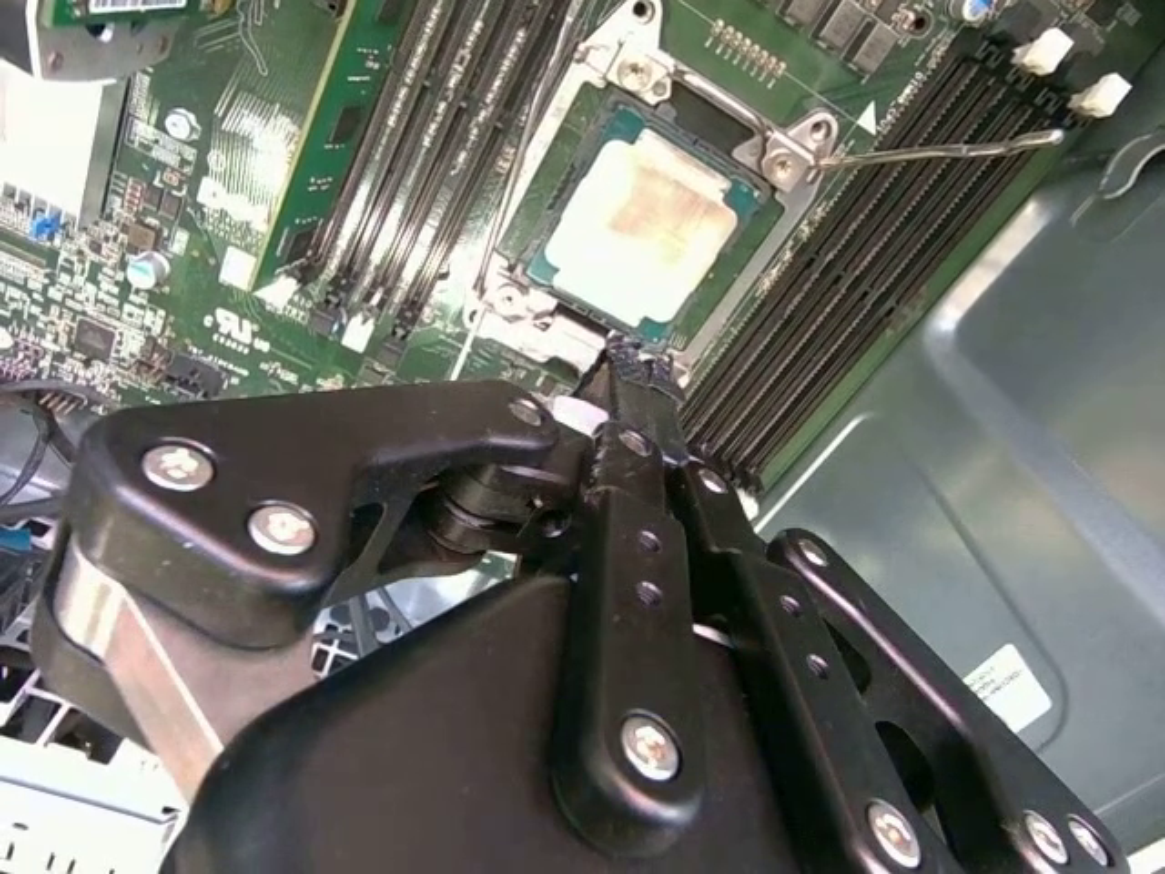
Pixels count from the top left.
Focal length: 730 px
the cpu at (643, 226) width (millimetres): 43
the cpu at (643, 226) camera depth (millimetres): 198
